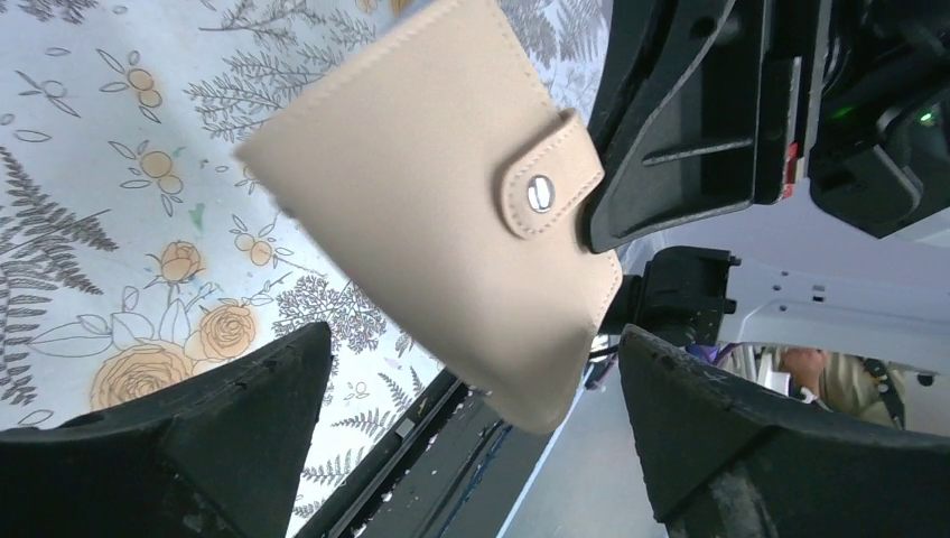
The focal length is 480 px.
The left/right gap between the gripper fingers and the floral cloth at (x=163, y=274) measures 138 mm to the left.
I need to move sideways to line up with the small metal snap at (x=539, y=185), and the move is 19 mm to the right.
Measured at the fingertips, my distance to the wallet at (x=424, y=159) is 59 mm.
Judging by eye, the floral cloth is 213 mm from the camera.
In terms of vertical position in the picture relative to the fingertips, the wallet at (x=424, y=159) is further up.
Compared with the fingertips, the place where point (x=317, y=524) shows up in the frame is lower.
